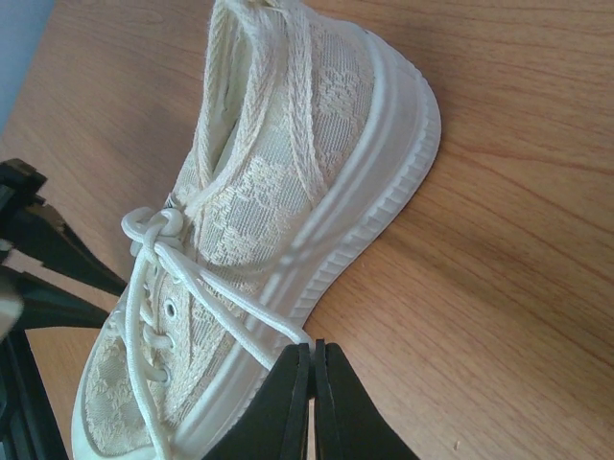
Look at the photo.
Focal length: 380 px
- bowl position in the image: Bowl not found
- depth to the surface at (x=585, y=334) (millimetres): 118
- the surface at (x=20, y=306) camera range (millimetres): 207
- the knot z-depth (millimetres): 136
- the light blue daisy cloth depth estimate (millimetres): Not found
